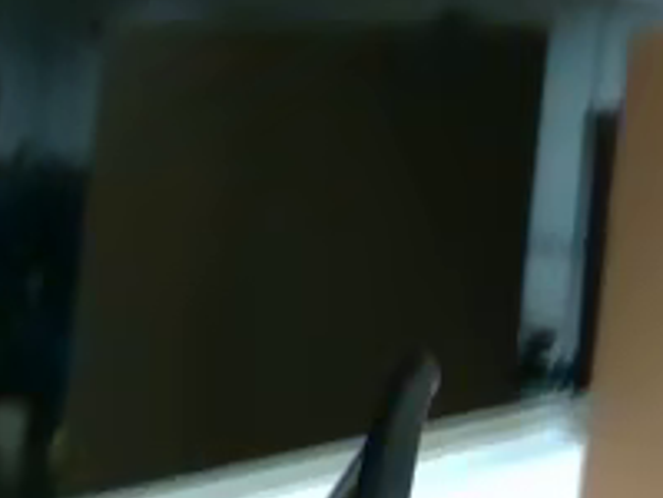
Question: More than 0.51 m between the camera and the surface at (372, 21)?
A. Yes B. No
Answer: A. Yes

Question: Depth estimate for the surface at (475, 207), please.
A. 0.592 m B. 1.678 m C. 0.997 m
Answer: C. 0.997 m

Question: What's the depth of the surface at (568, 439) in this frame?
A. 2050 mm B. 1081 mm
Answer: B. 1081 mm

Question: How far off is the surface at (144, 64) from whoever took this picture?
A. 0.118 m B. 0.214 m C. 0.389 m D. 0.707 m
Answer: D. 0.707 m

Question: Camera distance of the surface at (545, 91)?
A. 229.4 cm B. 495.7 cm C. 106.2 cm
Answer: C. 106.2 cm

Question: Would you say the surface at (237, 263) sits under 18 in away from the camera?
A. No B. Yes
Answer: A. No

